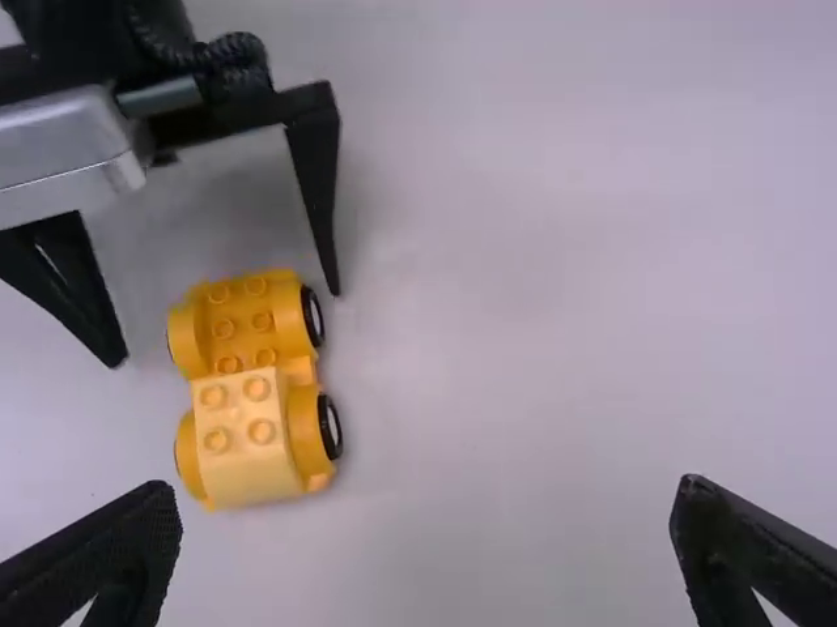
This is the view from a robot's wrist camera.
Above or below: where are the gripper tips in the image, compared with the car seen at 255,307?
The gripper tips appear below the car seen at 255,307 in the image.
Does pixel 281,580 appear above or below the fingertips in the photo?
In the photo, pixel 281,580 is below the fingertips.
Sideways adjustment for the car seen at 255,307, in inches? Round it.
Close to 3 inches left.
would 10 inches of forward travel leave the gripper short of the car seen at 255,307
nope
